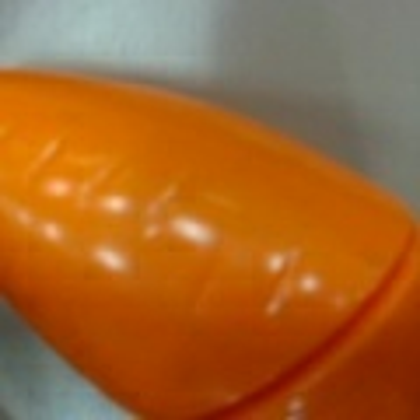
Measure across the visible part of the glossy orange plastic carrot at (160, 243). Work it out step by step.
Physical size ≈ 2.7 cm
Endpoints: (94, 377), (224, 117)
Size in the image = √((224 − 94)² + (377 − 117)²) = 291 px
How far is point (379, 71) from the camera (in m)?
0.066
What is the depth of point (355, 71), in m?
0.066
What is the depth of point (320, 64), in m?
0.066
